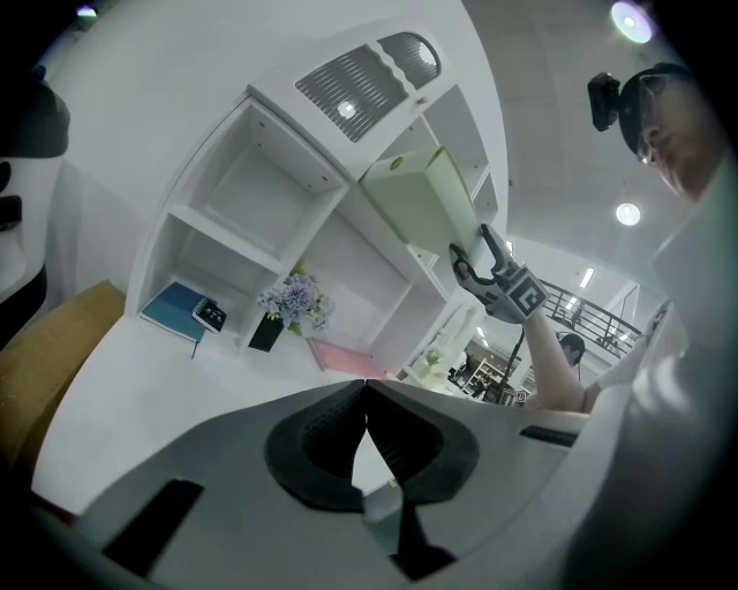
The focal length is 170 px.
Is the surface at x=471, y=261 nearer than 20 cm to the camera or not? Return JSON.
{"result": false}
Estimate the camera's range to the surface at x=210, y=250. In centimeters, please. No need to be exact. Return JSON.
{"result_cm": 41}
Determine whether the surface at x=355, y=163 is positioned at a distance of less than 20 cm from the camera. Return JSON.
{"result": false}
How much distance separates the camera from the surface at x=432, y=410? In centimeters, please. No need to be exact. Return JSON.
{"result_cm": 7}
Work out how far the surface at x=377, y=178 is from the camera's viewpoint. In centimeters, please. No need to be exact. Return JSON.
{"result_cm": 30}
What's the additional depth of the surface at x=224, y=252 compared with the surface at x=298, y=168? In centimeters, please. No need to be exact. Return JSON.
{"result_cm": 6}
Can you estimate how far the surface at x=298, y=168 is from the surface at x=355, y=163? In centimeters, please. No need to be exact. Return JSON.
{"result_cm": 17}
